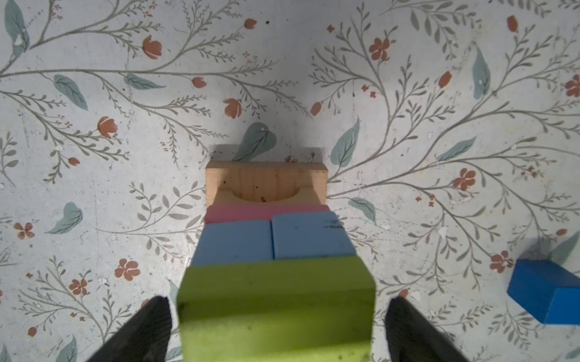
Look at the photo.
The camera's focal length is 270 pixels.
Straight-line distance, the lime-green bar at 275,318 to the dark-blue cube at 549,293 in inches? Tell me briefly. Approximately 8.7 inches.
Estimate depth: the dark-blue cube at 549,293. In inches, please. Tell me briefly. The depth is 8.0 inches.
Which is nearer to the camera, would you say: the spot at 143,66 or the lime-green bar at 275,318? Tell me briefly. The closer one is the lime-green bar at 275,318.
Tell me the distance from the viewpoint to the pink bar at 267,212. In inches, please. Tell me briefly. 5.1 inches, roughly.
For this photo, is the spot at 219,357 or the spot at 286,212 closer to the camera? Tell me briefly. Looks like the spot at 219,357.
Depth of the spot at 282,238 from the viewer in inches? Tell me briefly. Depth: 4.2 inches.
